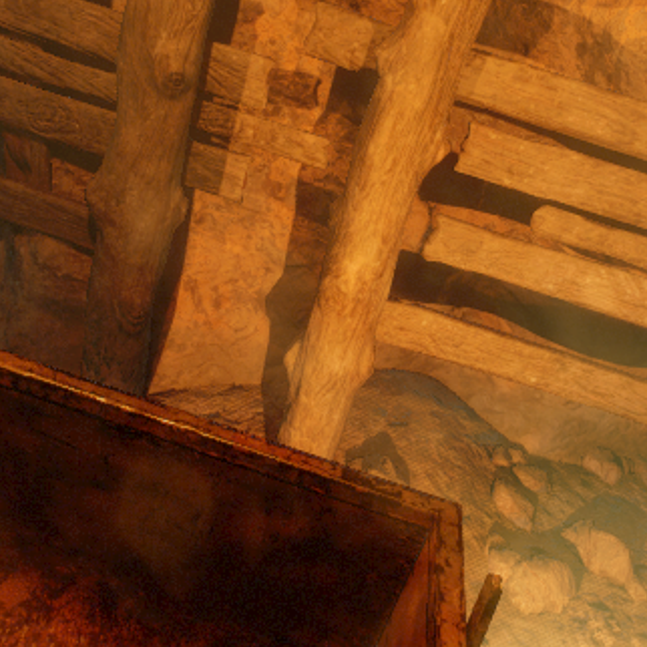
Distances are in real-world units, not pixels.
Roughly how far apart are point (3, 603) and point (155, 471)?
63 centimetres

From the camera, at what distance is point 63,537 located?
180 cm

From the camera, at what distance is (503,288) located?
4.07 metres

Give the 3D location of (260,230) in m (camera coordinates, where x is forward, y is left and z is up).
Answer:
(3.77, 0.37, 0.57)

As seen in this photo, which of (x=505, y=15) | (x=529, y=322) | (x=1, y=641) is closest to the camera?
(x=1, y=641)

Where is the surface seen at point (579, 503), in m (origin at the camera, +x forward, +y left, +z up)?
(4.19, -1.60, -1.07)

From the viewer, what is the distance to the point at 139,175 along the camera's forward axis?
294 cm

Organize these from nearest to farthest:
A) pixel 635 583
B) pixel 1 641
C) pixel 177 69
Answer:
1. pixel 1 641
2. pixel 177 69
3. pixel 635 583

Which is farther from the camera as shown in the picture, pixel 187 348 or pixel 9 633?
pixel 187 348

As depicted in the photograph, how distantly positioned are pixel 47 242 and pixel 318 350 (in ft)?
5.33

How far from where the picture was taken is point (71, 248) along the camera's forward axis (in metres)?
3.57

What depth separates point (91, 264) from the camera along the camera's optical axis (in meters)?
3.60

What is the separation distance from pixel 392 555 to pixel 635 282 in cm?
213

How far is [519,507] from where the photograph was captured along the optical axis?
386cm

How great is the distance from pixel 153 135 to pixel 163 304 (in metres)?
1.20

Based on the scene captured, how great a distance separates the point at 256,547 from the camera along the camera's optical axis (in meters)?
1.70

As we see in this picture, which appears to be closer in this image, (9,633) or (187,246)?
(9,633)

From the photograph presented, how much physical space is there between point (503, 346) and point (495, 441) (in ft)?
3.88

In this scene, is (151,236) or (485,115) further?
(485,115)

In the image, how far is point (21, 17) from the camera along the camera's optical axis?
2926mm

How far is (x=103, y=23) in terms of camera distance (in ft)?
9.41

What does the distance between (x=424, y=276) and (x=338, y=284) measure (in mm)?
1197

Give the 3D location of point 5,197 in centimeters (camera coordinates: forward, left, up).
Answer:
(342, 168, 69)
